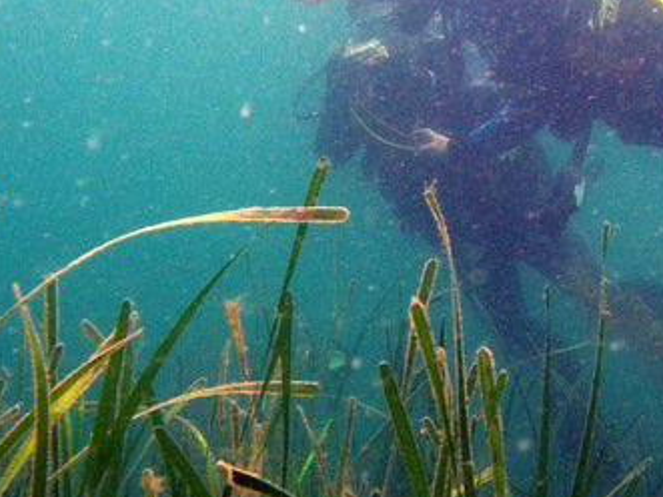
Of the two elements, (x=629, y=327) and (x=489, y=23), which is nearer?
(x=489, y=23)

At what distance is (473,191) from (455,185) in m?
0.18

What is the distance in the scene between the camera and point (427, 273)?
677 mm

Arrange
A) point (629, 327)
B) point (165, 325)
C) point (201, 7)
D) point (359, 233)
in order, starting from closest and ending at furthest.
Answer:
point (629, 327) < point (165, 325) < point (359, 233) < point (201, 7)

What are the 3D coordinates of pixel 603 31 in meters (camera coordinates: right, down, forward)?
(1.87, -1.49, 3.81)

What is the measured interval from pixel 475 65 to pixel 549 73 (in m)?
2.79

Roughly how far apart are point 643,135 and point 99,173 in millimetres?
63598

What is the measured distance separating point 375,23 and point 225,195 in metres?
54.2

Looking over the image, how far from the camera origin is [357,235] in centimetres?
3864

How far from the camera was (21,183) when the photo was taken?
71.1 m

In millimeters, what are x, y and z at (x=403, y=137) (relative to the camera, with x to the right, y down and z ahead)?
(698, -1011, 5455)

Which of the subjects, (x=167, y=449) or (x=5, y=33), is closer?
(x=167, y=449)

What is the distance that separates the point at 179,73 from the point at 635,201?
45.2m

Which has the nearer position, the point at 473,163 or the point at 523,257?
the point at 473,163

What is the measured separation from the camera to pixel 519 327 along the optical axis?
20.2 ft

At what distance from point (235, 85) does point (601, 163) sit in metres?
61.8

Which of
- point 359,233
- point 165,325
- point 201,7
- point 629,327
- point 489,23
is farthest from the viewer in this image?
point 201,7

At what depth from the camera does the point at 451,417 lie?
661 millimetres

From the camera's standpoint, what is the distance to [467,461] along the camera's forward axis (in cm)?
56

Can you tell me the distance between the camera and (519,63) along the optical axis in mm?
4309

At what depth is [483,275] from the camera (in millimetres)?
5936

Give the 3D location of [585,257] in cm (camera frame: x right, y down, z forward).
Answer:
(300, 10, 669)

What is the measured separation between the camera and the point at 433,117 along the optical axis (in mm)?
5453
